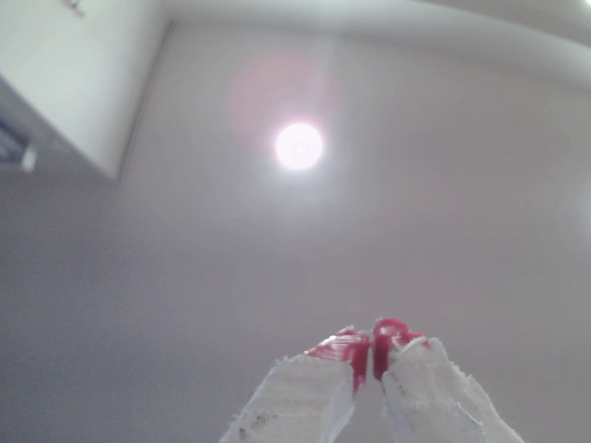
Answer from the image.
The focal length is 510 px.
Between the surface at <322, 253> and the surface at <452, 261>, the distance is 22.5 centimetres.
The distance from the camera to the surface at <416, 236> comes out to 85.3 centimetres.
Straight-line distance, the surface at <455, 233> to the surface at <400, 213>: 10.4 centimetres.
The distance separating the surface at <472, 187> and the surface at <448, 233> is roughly 9.6 centimetres.
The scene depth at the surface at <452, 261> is 84.3 centimetres.
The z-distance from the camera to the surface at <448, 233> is 85.0 centimetres.
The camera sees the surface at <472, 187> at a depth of 86.0 centimetres.
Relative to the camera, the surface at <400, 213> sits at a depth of 86.1 centimetres.
